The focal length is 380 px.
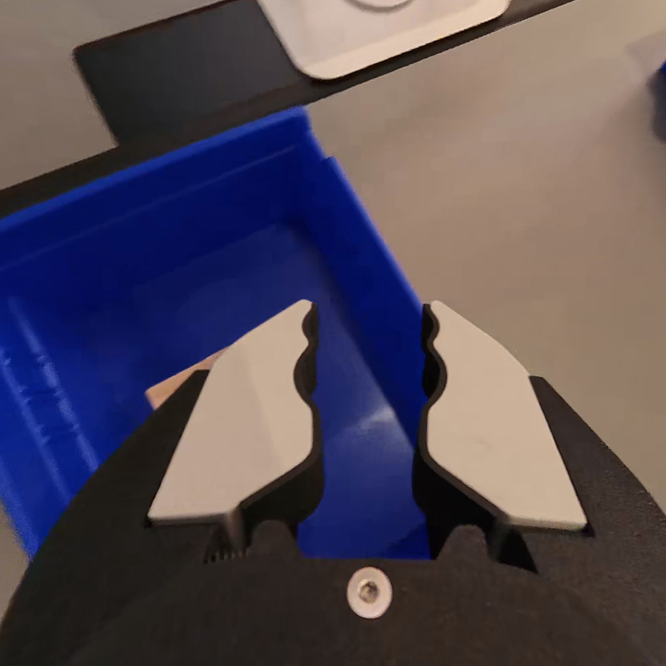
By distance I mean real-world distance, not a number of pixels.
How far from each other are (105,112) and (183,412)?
341 millimetres

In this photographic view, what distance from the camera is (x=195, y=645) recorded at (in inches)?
1.84

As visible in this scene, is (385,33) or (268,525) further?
(385,33)

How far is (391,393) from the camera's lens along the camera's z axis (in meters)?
0.292

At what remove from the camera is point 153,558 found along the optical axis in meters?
0.060

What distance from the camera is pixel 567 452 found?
0.229ft

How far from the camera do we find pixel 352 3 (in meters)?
0.340

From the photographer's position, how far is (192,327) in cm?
29.7

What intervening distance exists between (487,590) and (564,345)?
1.018 ft

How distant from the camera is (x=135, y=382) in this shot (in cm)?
29.1

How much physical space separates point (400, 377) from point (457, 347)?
0.588 feet

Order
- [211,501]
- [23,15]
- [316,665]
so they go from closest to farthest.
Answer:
[316,665], [211,501], [23,15]

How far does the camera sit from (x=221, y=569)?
0.054 metres

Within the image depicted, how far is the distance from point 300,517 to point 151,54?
398 millimetres

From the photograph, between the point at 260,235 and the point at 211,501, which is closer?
the point at 211,501

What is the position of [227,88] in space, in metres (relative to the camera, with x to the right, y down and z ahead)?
(-0.086, -0.208, 0.329)

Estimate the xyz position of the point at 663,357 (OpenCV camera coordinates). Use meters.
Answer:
(0.293, 0.022, 0.300)

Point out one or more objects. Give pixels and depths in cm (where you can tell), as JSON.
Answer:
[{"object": "pale wooden block", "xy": [172, 383]}, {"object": "grey table", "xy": [531, 191], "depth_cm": 32.1}]
